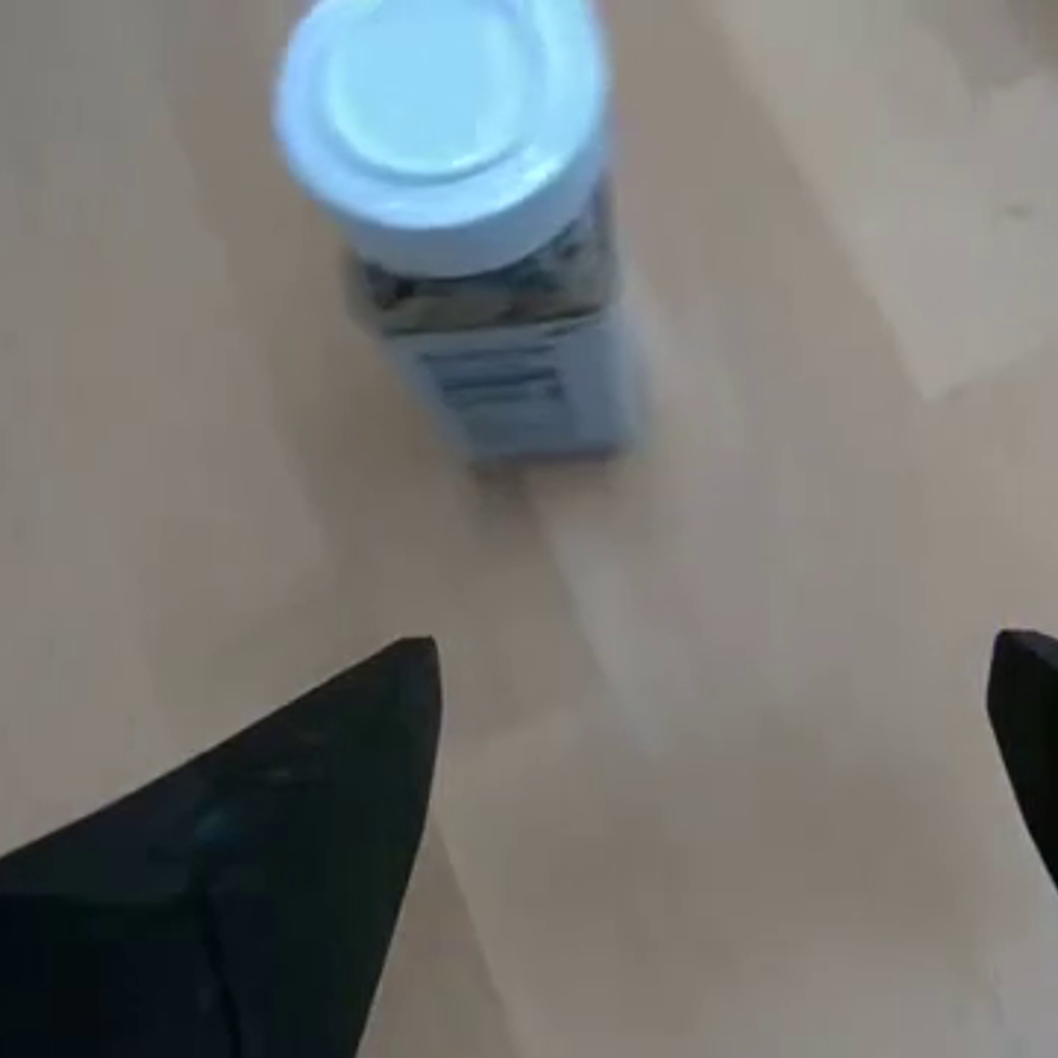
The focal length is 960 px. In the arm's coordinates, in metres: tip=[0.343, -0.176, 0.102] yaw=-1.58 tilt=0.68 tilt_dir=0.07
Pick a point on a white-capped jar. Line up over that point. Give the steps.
White-capped jar: at (445, 92)
Where the gripper would land: (698, 765)
Gap right in the image ≈ -0.034 m
Gap up in the image ≈ 0.080 m
Image right, in the arm's axes = (cos(yaw), sin(yaw)) = (cos(-1.58), sin(-1.58)) = (-0.009, -1.000)
Image up, in the arm's axes = (-sin(yaw), cos(yaw)) = (1.000, -0.009)
Move = gap right × image right + gap up × image up = -0.034 × (-0.009, -1.000) + 0.080 × (1.000, -0.009) = (0.080, 0.033) m
New position = tip + move = (0.343, -0.176) + (0.080, 0.033) = (0.423, -0.143) m
Distance to move = √(0.080² + 0.033²) = 0.087 m
Lined up before the move (within 0.02 m)? 0.087 ≥ 0.02, so no
